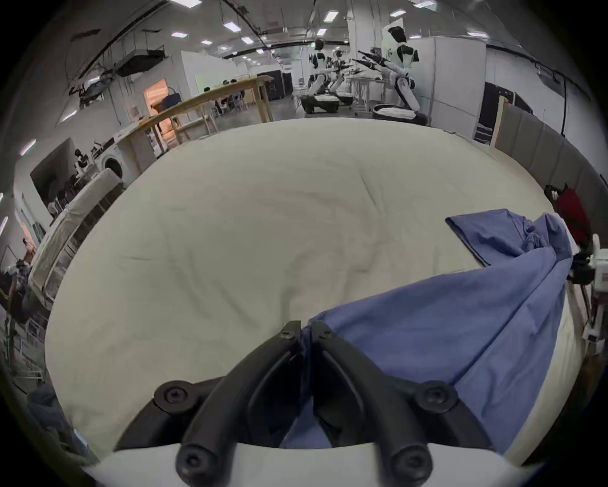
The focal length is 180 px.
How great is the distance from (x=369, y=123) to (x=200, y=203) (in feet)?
2.298

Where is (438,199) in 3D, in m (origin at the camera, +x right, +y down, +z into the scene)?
(0.232, -0.077, 0.249)

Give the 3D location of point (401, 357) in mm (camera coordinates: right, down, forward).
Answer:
(69, 81, 99)

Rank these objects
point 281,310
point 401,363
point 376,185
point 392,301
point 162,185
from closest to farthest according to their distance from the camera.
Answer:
point 401,363
point 392,301
point 281,310
point 376,185
point 162,185

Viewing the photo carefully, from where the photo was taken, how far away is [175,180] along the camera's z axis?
41.3 centimetres

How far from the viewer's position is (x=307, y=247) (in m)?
0.204

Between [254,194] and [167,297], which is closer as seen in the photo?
[167,297]

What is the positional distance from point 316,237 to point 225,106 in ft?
22.684

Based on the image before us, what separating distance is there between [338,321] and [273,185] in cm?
25.4

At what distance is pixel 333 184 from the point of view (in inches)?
11.45

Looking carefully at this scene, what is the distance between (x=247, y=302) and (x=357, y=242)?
0.137 metres

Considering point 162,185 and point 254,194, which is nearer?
point 254,194

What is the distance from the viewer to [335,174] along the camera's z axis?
313 millimetres

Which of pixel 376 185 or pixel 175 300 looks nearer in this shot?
pixel 175 300

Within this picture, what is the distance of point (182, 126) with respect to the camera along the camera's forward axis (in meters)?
1.885

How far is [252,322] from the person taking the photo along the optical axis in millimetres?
149

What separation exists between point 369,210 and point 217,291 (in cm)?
21.8

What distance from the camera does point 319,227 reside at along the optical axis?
8.80 inches

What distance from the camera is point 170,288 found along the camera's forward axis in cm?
17.7

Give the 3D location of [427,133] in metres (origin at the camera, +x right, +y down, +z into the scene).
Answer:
(0.537, -0.486, 0.567)

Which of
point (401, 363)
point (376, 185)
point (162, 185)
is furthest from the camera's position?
point (162, 185)

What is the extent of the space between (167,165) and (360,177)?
732 mm

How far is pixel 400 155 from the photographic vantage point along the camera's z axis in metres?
0.373
